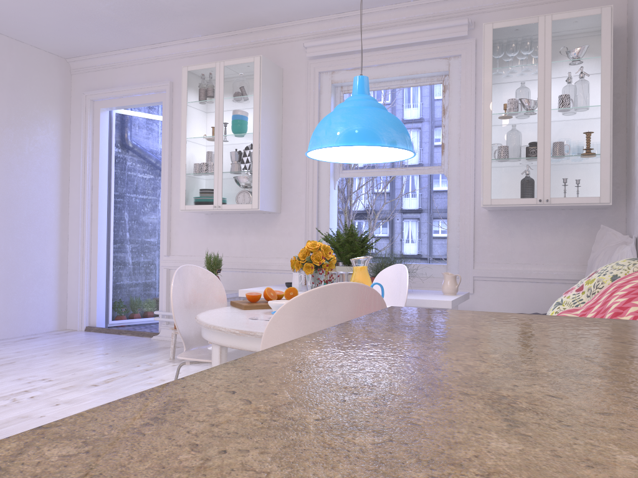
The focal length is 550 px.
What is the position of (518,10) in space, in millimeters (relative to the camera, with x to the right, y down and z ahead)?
(1521, -1739, 4208)

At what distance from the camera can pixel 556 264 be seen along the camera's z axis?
407 centimetres

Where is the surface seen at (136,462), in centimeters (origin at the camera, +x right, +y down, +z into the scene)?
(-8, 10, 25)

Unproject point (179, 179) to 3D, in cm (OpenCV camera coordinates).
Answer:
(-137, -59, 544)

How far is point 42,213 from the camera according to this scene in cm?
571

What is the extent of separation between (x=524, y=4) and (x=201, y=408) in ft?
15.0

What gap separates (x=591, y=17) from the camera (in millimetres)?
3651

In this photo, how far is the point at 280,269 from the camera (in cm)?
496

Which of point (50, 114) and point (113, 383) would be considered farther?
point (50, 114)

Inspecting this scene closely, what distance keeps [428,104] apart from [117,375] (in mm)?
3223

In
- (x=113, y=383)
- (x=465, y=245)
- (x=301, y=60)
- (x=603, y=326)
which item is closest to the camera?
(x=603, y=326)

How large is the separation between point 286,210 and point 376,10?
1850 millimetres

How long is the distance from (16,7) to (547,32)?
4.25 metres

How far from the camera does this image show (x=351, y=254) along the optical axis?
159 inches

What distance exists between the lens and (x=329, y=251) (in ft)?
8.94

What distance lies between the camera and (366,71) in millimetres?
4724

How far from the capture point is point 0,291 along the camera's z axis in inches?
208

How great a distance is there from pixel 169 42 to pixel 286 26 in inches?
50.1

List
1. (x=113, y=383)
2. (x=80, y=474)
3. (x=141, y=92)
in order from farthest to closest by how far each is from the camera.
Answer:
(x=141, y=92), (x=113, y=383), (x=80, y=474)

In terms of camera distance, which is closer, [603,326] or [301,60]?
[603,326]

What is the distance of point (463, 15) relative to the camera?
172 inches

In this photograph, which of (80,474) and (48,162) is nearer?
(80,474)

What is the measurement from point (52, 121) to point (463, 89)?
4211 mm
